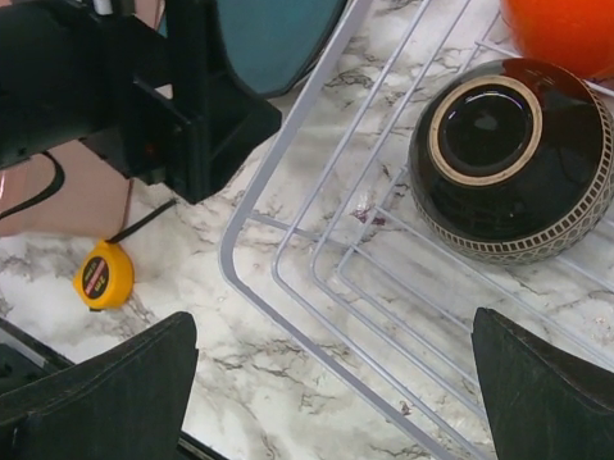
In a selfie-style mirrored version of this photo, is the glossy orange bowl at pixel (594, 9) on the left side?
yes
Which side of centre would the glossy orange bowl at pixel (594, 9) appear on in a copy of this photo wrongly mirrored left-to-right once, left or right?
left
